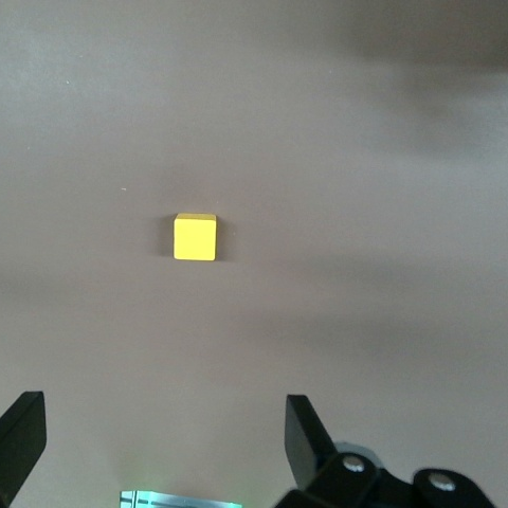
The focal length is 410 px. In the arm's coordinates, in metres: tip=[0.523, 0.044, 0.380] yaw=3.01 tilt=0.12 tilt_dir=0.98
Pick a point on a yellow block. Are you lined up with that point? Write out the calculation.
Yellow block: pixel (195, 228)
Spot straight below the gripper: (199, 242)
Error right in the picture: about -0.005 m
Error up in the picture: about 0.017 m
Picture right, in the arm's axes = (cos(yaw), sin(yaw)) = (cos(3.01), sin(3.01)) = (-0.991, 0.131)
Picture up, in the arm's axes = (-sin(yaw), cos(yaw)) = (-0.131, -0.991)
Move = error right * picture right + error up * picture up = -0.005 * (-0.991, 0.131) + 0.017 * (-0.131, -0.991) = (0.003, -0.018) m
New position = tip + move = (0.523, 0.044) + (0.003, -0.018) = (0.526, 0.026) m
Distance to move = sqrt(0.003^2 + (-0.018)^2) = 0.018 m
Lined up (within 0.02 m)? 0.018 < 0.02, so yes
